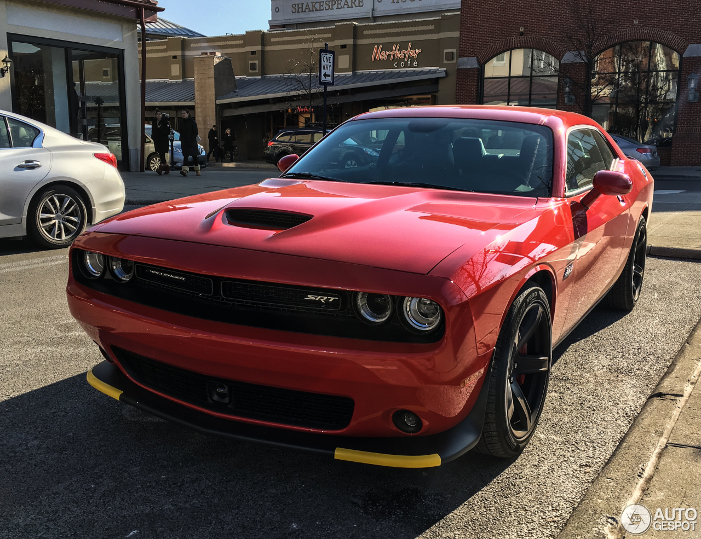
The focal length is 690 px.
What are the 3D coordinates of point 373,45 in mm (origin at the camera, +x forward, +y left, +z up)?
(37000, -1257, 12127)

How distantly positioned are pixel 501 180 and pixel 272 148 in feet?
83.7

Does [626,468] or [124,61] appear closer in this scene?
[626,468]

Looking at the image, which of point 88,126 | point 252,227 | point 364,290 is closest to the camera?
point 364,290

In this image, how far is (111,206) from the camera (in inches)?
312

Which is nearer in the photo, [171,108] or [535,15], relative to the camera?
[535,15]

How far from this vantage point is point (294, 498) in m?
2.56

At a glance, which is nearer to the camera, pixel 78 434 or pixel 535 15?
pixel 78 434

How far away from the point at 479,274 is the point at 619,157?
3332 mm

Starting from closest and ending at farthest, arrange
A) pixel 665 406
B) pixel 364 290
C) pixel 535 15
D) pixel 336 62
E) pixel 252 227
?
pixel 364 290, pixel 252 227, pixel 665 406, pixel 535 15, pixel 336 62

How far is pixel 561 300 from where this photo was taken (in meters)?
3.27

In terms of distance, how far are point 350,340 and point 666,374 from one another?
2297 mm

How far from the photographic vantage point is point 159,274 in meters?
2.73

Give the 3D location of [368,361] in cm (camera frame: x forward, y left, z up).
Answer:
(225, -6, -30)

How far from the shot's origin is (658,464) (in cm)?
278

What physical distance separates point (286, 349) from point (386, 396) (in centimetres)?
37

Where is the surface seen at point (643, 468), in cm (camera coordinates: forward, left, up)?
(274, -117, -80)

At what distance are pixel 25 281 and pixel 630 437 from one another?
16.8ft

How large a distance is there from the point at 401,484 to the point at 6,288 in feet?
14.5

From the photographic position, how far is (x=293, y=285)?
2367mm

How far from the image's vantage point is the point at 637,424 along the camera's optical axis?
314 cm

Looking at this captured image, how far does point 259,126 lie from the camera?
40656 millimetres

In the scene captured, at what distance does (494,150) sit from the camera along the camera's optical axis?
12.2 feet
